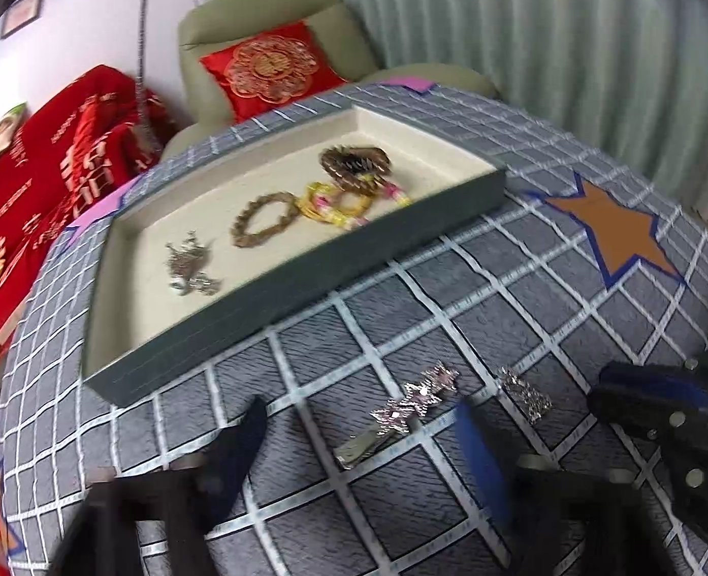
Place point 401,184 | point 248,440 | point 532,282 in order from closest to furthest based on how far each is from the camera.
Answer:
point 248,440, point 532,282, point 401,184

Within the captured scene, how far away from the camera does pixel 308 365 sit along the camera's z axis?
14.5 centimetres

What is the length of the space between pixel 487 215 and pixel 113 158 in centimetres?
93.7

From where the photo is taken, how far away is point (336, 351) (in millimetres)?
148

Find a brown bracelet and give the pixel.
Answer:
[264, 218]

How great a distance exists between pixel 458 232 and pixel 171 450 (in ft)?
0.690

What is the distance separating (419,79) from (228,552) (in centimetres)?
70.6

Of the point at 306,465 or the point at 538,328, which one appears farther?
the point at 538,328

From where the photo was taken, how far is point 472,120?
0.344 m

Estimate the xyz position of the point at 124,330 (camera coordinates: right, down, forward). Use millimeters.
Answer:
(-164, 26, 178)

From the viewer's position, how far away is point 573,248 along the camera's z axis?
173mm

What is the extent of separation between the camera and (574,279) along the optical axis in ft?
0.512

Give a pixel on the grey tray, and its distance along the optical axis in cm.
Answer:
[307, 295], 16.6 cm

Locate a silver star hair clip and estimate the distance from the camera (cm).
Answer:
(398, 417), 12.3 cm

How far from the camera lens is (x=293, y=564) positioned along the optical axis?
86 millimetres

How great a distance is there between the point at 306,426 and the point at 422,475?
54mm

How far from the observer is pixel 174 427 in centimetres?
13.1

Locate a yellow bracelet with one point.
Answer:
(333, 199)

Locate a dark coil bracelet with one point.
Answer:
[355, 165]

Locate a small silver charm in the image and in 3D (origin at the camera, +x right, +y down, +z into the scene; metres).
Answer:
[524,394], at (0.076, 0.046, 0.119)

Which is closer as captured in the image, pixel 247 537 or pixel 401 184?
pixel 247 537

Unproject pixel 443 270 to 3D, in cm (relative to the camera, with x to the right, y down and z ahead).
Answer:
(5.1, -1.1, 17.4)

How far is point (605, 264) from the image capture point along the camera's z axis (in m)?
0.160
